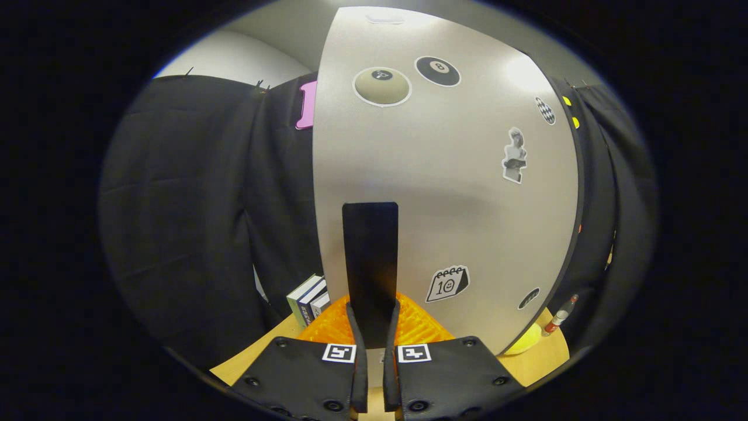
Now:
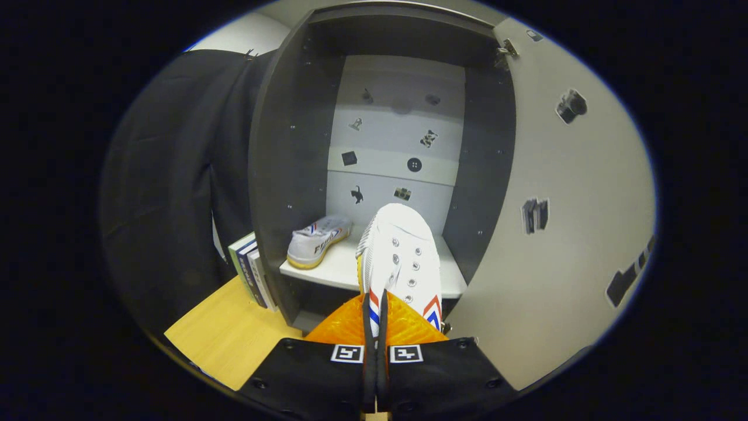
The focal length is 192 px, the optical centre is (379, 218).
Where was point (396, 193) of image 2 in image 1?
hidden
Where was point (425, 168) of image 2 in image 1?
hidden
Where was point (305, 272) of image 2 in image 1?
hidden
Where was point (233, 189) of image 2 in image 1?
[274, 237]
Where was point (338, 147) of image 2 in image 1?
hidden
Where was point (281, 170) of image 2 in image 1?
hidden
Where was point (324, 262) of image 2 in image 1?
hidden
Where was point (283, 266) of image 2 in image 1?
hidden
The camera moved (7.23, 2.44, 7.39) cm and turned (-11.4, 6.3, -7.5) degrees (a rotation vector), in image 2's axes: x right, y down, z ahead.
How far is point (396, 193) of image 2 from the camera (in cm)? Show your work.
Same point in image 1: hidden, so can't triangulate
Estimated depth ≈ 51.5 cm
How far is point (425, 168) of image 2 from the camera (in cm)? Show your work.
Same point in image 1: hidden, so can't triangulate
Estimated depth ≈ 48.1 cm
